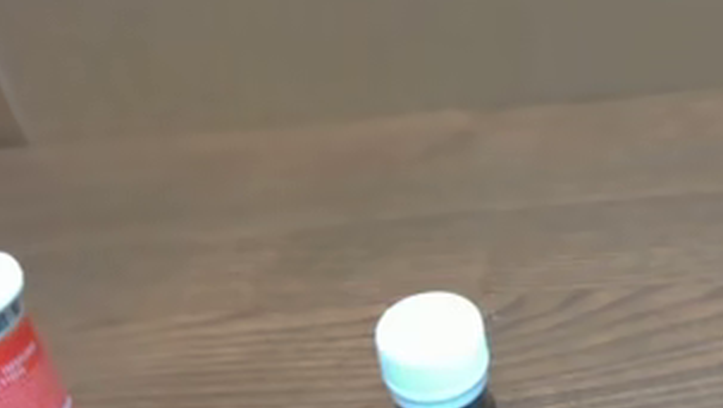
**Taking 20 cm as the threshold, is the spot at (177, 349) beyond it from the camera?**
Yes

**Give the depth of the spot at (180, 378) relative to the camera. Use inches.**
About 15 in

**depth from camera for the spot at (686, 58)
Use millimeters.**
About 559 mm

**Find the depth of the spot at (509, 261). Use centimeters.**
About 42 cm

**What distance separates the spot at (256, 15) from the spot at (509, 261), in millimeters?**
About 299 mm

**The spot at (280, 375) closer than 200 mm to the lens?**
No

